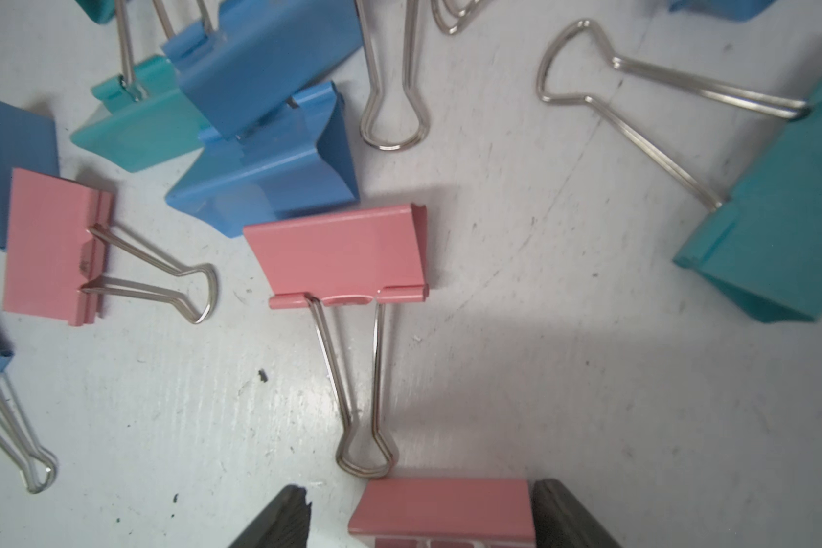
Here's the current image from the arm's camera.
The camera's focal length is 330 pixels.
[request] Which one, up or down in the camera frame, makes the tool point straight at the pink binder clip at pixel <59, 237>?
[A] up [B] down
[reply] A
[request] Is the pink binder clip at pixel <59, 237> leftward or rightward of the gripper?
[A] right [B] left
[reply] B
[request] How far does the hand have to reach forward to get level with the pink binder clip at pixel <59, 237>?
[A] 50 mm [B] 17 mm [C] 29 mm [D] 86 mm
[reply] A
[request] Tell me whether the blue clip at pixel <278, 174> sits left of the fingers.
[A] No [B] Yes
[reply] B
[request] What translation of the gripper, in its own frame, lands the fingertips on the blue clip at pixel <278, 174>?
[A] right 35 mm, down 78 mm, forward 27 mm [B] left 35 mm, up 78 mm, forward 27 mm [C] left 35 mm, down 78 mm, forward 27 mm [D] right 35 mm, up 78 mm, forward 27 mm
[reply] B
